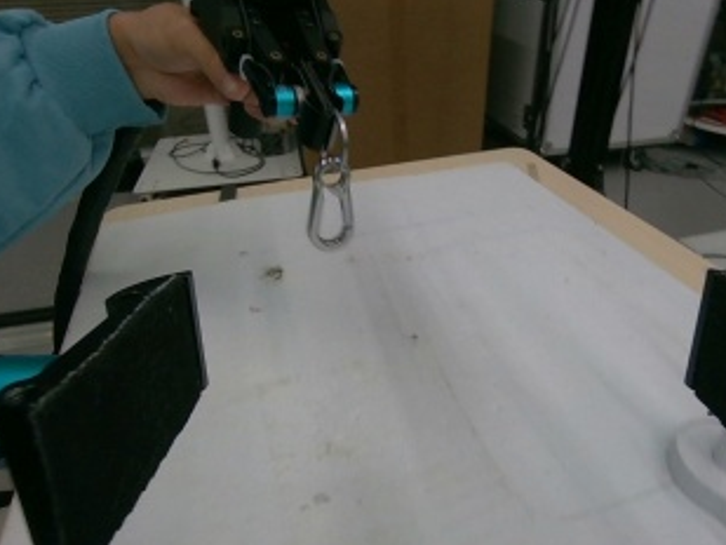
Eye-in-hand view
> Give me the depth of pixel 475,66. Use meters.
2.209 m.
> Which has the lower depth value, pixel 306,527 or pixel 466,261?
Pixel 306,527.
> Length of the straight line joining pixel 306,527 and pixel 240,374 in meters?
0.131 m.
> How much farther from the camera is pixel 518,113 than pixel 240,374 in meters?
2.059 m.
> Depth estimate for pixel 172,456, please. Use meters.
0.311 m.
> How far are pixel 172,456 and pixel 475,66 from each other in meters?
2.237 m.
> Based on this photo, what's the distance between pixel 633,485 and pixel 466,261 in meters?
0.246 m.
